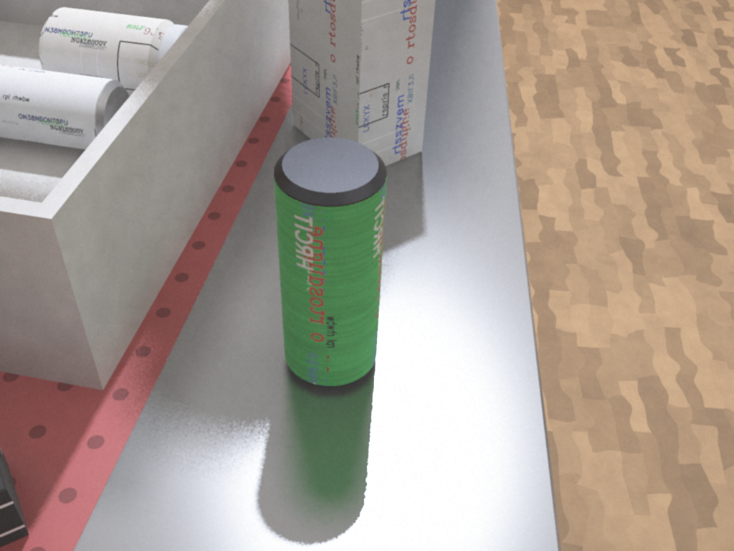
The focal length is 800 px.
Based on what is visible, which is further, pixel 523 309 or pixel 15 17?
pixel 15 17

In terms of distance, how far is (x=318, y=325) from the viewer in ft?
1.35

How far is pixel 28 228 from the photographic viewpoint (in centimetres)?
36.8

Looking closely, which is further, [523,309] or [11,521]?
[523,309]

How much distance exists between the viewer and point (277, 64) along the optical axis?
0.68m

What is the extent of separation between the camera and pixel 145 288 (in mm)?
478

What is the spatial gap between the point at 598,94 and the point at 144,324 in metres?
2.06

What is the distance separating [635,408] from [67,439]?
4.065 ft

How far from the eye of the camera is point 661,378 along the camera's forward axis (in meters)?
1.52

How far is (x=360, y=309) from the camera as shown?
41.0 cm

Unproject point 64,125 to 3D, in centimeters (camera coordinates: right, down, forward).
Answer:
(-21.5, -10.7, 57.4)

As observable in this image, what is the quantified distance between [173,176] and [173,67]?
0.07 m

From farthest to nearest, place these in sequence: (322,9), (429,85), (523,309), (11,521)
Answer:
(429,85) > (322,9) > (523,309) > (11,521)

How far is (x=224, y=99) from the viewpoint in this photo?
56.5cm

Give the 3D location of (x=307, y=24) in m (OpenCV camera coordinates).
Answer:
(-0.042, -0.177, 0.569)

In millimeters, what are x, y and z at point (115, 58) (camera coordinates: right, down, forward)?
(-191, -164, 611)

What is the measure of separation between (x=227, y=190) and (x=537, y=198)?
1.44 meters

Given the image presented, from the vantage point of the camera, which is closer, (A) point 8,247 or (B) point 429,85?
(A) point 8,247

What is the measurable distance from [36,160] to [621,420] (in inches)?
45.37

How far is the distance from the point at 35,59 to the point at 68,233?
1.308 feet

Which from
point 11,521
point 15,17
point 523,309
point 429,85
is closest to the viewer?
point 11,521

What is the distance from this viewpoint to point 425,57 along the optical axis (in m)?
0.57

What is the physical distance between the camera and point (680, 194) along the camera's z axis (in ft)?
6.41
